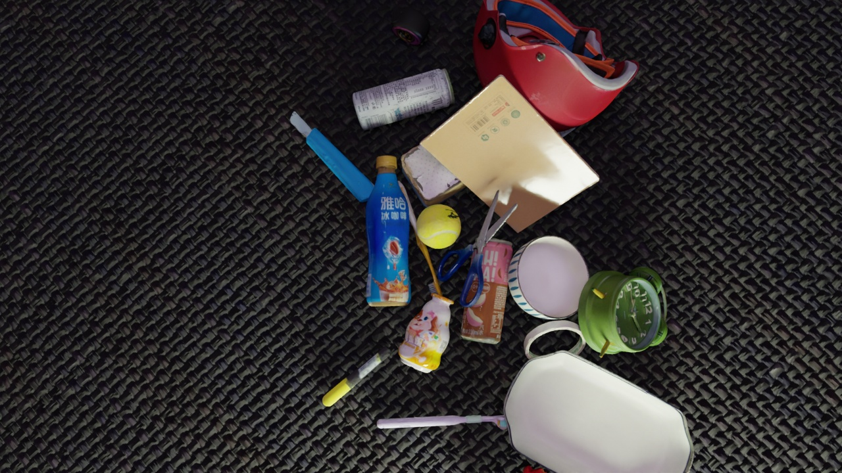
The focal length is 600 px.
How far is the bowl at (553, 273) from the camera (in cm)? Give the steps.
Edges: (548, 236), (548, 319)
Actual span parallel to the image plane ≈ 11.8 cm
Apparent span = 319 − 236 = 83 px
Distance from the camera = focal length × actual span / apparent span = 600 × 11.8 / 83 = 85.3 cm
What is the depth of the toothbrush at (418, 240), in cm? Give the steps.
Edges: (398, 181), (441, 296)
Actual span parallel to the image plane ≈ 18.3 cm
Apparent span = √((441 − 398)² + (296 − 181)²) = 123 px
Distance from the camera = focal length × actual span / apparent span = 600 × 18.3 / 123 = 89.3 cm
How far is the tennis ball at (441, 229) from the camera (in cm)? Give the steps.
Edges: (439, 204), (439, 249)
Actual span parallel to the image plane ≈ 6.6 cm
Apparent span = 249 − 204 = 45 px
Distance from the camera = focal length × actual span / apparent span = 600 × 6.6 / 45 = 88.0 cm
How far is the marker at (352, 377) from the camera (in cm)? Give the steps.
Edges: (322, 404), (391, 350)
Actual span parallel to the image plane ≈ 12.8 cm
Apparent span = √((391 − 322)² + (404 − 350)²) = 88 px
Distance from the camera = focal length × actual span / apparent span = 600 × 12.8 / 88 = 87.3 cm
